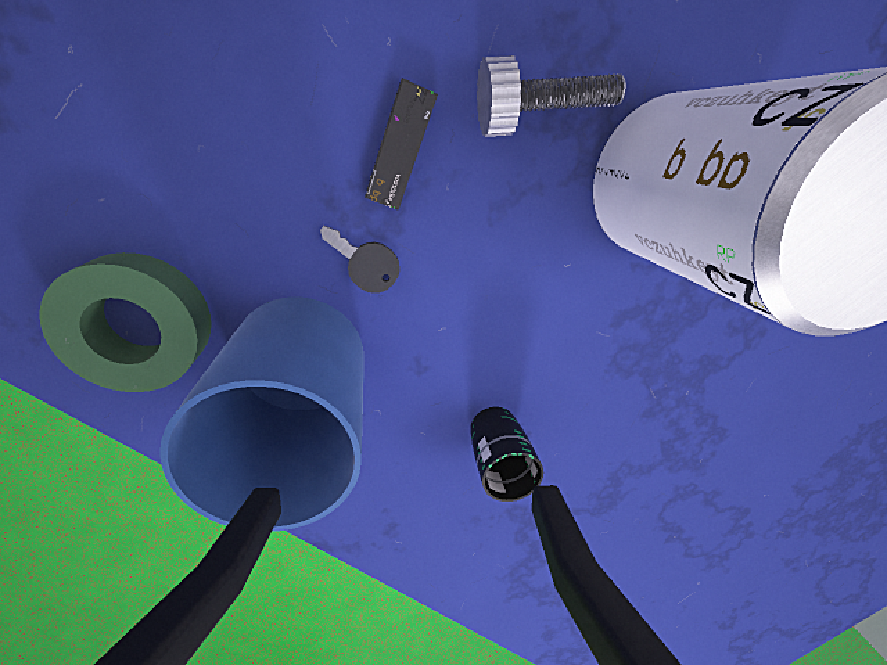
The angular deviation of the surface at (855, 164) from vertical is 90°.
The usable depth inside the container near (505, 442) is 40mm.
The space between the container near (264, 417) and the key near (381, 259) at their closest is 17mm.
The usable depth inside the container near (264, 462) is 77mm.
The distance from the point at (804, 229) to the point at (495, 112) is 109mm.
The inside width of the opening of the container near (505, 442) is 30mm.
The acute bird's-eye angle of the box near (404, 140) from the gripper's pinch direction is 69°.
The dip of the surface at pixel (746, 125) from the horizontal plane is 90°.
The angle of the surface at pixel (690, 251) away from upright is 0°.
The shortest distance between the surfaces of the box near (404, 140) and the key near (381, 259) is 19mm.
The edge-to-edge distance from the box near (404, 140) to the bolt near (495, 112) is 18mm.
